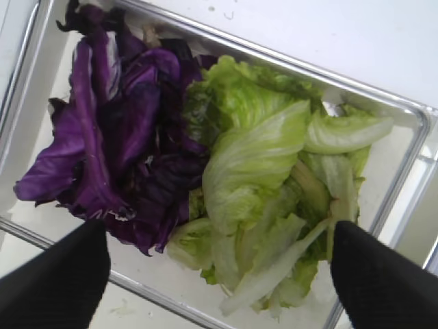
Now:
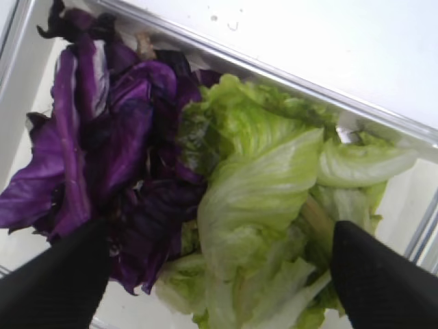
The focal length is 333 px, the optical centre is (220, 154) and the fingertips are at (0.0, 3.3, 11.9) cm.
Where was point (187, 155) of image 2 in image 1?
[192, 129]
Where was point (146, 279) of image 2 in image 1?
[159, 240]
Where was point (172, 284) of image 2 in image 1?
[181, 244]
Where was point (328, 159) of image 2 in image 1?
[315, 129]
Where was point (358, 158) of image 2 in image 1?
[342, 127]
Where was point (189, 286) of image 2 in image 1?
[197, 245]
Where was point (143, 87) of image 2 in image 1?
[150, 72]
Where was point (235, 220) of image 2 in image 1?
[235, 181]
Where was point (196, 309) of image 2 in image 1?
[204, 265]
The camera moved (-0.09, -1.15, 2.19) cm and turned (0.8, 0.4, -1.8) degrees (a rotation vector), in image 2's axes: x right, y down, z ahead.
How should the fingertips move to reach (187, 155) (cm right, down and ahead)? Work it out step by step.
In image 1: (192, 129)
Lens distortion: small
Without the rotation = (192, 129) rotated by (-0.8, -0.4, 1.8) degrees = (190, 133)
Shift in y = 133 - 155 = -22 px
Pixels from centre = 133 - 154 = -21 px
Depth = (focal length × move down - pixels from centre × move ahead) / shift = (333 × (-1.15) - (-21) × 2.19) / (-22) = (-382.95 - (-45.99)) / (-22) = -336.96 / (-22) = 15.3 cm
Right of the camera = (x - centre x) × depth / focal length = (187 - 220) × 15.3 / 333 = -1.5 cm
Down from the camera = (y - centre y) × depth / focal length = (155 - 154) × 15.3 / 333 = 0.0 cm
Offset = (right, down, depth) - fingertips = (-1.5, 0.0, 15.3) - (0.0, 3.3, 11.9) = (-1.5, -3.3, 3.4) cm
Between the fingers? no
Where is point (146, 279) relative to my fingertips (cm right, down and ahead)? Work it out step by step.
In image 1: (159, 240)
Lens distortion: small
Without the rotation = (159, 240) rotated by (-0.8, -0.4, 1.8) degrees = (154, 243)
Shift in y = 243 - 279 = -36 px
Pixels from centre = 243 - 154 = 89 px
Depth = (focal length × move down - pixels from centre × move ahead) / shift = (333 × (-1.15) - 89 × 2.19) / (-36) = (-382.95 - 194.91) / (-36) = -577.86 / (-36) = 16.1 cm
Right of the camera = (x - centre x) × depth / focal length = (146 - 220) × 16.1 / 333 = -3.6 cm
Down from the camera = (y - centre y) × depth / focal length = (279 - 154) × 16.1 / 333 = 6.0 cm
Offset = (right, down, depth) - fingertips = (-3.6, 6.0, 16.1) - (0.0, 3.3, 11.9) = (-3.6, 2.7, 4.2) cm
Between the fingers? no
